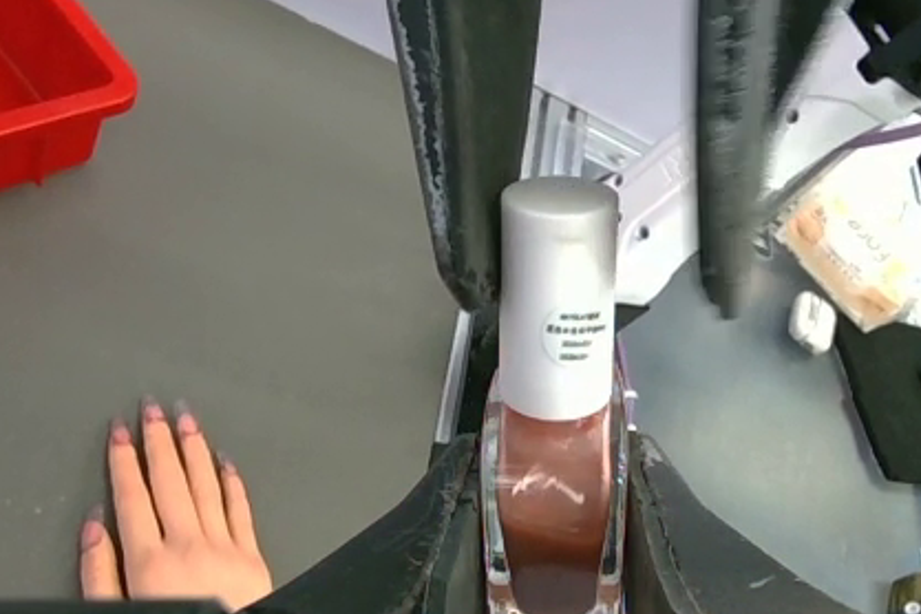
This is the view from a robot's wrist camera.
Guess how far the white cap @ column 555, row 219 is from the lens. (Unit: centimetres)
About 10.6 cm.
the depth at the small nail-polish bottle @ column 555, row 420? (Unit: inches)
Estimated at 4.6 in.
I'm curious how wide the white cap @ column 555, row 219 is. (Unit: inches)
0.6 in or so.
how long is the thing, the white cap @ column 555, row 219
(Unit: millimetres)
32 mm or so.
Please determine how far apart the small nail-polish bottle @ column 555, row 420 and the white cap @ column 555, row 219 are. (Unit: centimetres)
Somewhere around 2.8 cm.
